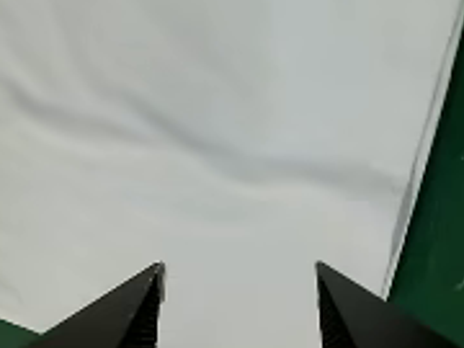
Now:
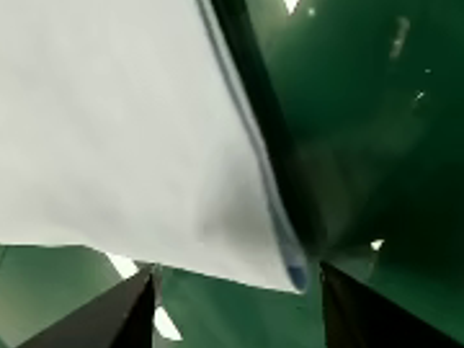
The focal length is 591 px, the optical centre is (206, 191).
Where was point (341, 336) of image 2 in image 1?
on the gripper
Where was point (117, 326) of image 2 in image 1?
on the gripper
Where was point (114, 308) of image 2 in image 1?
on the gripper
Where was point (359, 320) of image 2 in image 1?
on the gripper
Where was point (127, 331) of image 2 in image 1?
on the gripper
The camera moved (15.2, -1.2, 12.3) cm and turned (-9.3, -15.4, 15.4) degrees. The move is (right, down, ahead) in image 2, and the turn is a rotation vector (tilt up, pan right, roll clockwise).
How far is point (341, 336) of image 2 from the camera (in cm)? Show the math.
Match in image 1: it moves with the camera, so can't triangulate
Estimated depth ~ 17.2 cm
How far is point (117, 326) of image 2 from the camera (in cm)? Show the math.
Match in image 1: it moves with the camera, so can't triangulate
Estimated depth ~ 15.4 cm
